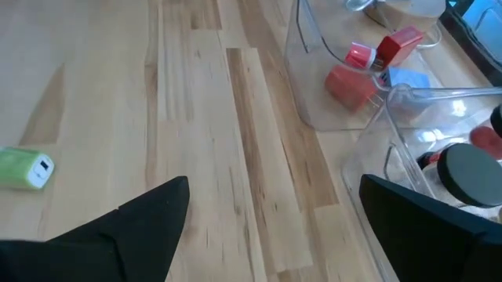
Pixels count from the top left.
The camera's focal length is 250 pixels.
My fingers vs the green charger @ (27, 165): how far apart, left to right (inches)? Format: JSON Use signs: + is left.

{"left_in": 7.7}

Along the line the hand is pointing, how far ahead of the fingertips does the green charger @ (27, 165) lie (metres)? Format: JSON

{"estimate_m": 0.087}

